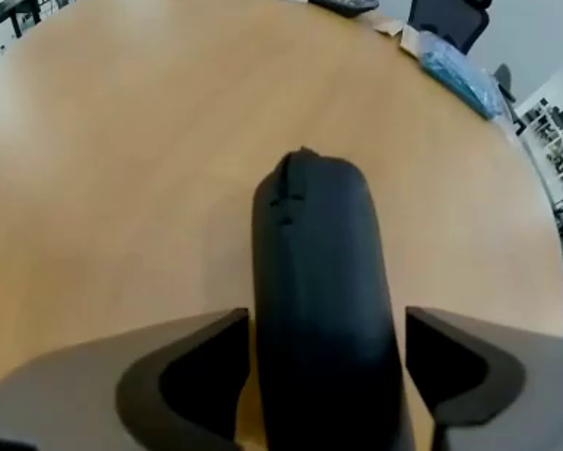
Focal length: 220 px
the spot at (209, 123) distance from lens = 142 millimetres.
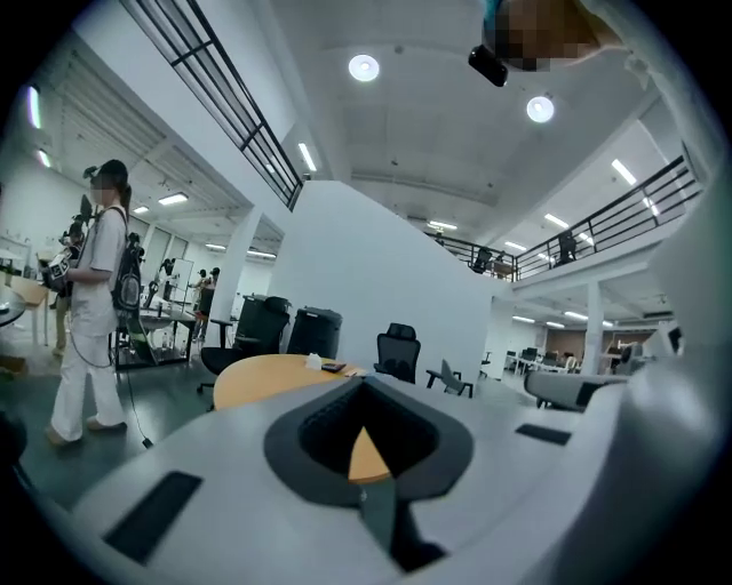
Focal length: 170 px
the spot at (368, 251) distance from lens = 2758 millimetres.
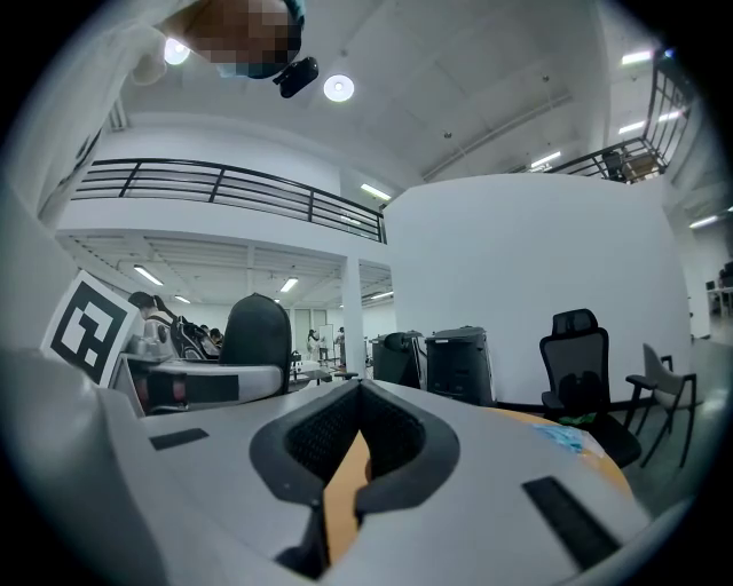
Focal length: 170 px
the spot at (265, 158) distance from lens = 2291 millimetres.
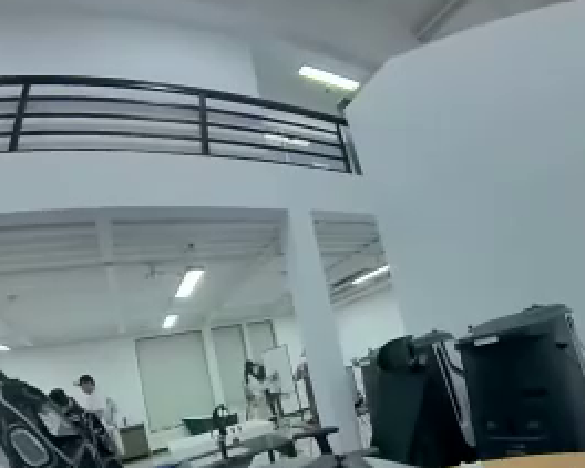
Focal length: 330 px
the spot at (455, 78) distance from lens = 2307 millimetres.
